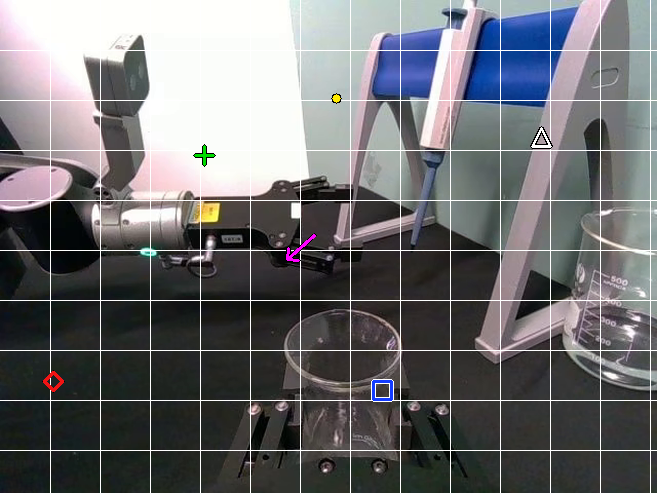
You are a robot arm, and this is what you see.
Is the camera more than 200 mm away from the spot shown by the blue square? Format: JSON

{"estimate": false}

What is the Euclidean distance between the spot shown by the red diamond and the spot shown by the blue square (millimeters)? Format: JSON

{"estimate_mm": 358}

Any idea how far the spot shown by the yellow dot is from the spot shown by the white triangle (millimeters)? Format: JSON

{"estimate_mm": 620}

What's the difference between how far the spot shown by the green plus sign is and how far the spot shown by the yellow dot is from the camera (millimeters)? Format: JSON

{"estimate_mm": 162}

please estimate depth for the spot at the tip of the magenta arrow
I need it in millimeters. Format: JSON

{"estimate_mm": 338}

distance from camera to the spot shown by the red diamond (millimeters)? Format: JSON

{"estimate_mm": 366}

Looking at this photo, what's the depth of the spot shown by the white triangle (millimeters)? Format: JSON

{"estimate_mm": 296}

